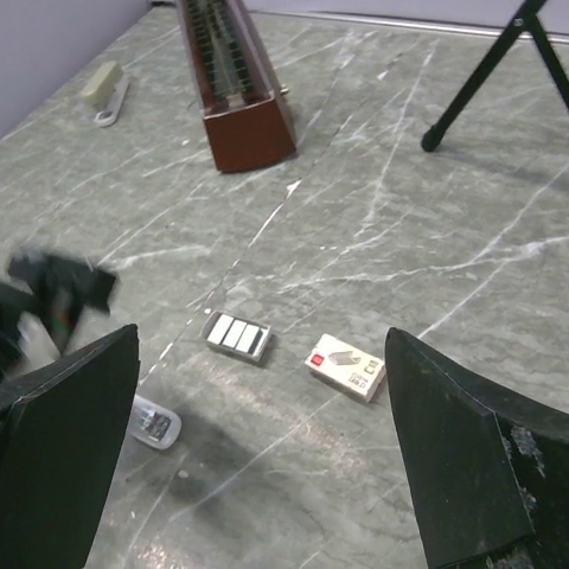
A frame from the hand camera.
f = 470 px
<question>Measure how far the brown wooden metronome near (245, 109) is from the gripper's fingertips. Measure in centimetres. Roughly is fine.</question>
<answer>38cm in a straight line.</answer>
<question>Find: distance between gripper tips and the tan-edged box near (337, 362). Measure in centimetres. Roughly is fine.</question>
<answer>The tan-edged box near (337, 362) is 21cm away.</answer>
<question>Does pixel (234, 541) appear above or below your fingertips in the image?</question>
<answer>Pixel (234, 541) appears below the fingertips in the image.</answer>
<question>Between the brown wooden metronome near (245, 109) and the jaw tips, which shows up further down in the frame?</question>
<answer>In the frame, the jaw tips appear further down.</answer>
